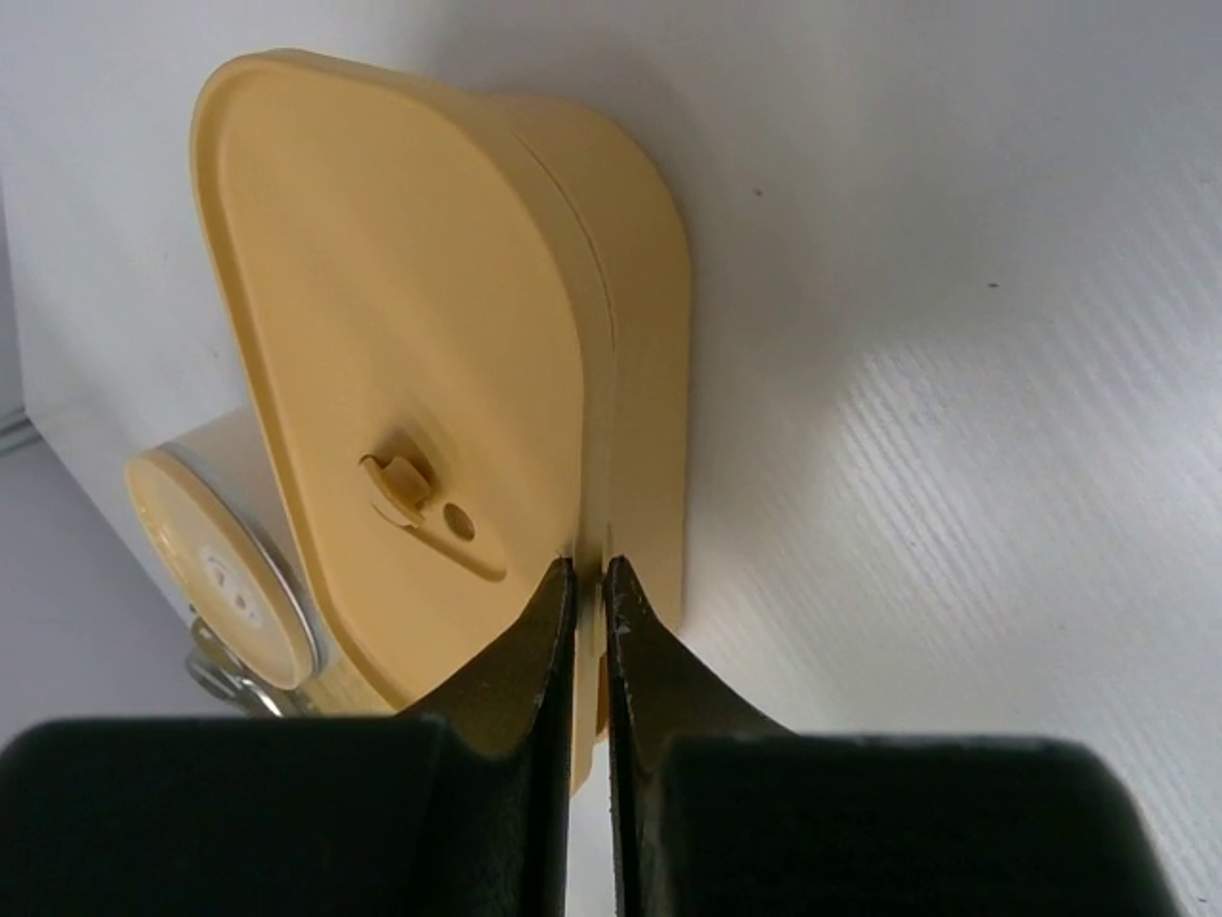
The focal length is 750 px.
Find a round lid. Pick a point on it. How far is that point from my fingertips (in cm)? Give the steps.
Where the fingertips would meet: at (592, 566), depth ≈ 14.9 cm
Round lid: at (218, 591), depth ≈ 33.2 cm
Forward = object depth − fingertip depth = 33.2 − 14.9 = 18.3 cm
Right of the fingertips ≈ -17.2 cm
Down from the fingertips ≈ 3.6 cm
Distance = √(forward² + right² + down²) = √(18.3² + (-17.2)² + 3.6²) = 25.4 cm
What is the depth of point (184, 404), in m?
0.438
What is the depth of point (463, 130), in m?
0.103
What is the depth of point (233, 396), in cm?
38.4
